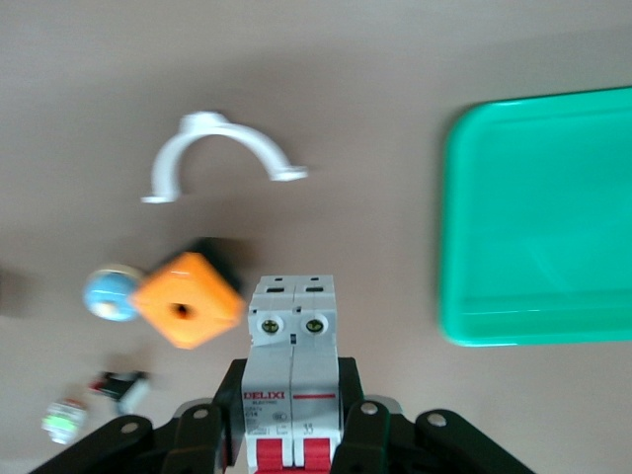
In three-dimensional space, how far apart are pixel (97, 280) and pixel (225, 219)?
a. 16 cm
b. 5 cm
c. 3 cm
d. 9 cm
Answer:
a
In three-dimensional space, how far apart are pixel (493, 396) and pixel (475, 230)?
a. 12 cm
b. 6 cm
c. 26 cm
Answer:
c
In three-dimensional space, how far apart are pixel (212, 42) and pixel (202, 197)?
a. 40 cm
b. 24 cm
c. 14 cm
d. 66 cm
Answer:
c
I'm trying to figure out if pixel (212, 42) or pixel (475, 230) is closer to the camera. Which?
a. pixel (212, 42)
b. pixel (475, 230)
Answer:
a
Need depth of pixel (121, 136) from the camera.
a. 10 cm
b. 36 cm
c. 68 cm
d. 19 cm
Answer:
b
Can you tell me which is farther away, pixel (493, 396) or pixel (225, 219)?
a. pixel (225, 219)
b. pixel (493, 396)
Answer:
b
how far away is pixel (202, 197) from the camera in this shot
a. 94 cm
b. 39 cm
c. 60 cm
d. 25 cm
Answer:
b
